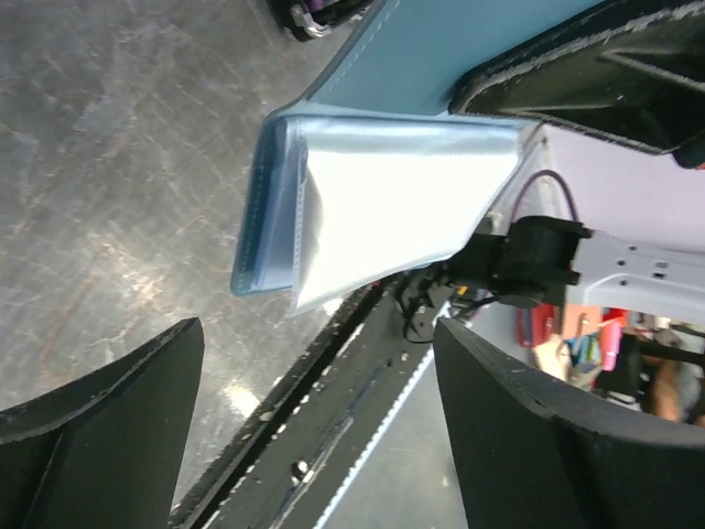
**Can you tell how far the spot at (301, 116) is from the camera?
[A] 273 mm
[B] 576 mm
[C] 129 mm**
C

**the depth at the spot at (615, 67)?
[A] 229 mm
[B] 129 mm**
B

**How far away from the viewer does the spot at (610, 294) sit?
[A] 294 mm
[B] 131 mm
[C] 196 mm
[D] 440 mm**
D

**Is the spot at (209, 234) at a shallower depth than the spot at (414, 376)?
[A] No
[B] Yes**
B

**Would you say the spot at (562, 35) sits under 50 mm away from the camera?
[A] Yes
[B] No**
B

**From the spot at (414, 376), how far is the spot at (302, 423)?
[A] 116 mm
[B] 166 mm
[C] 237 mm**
B

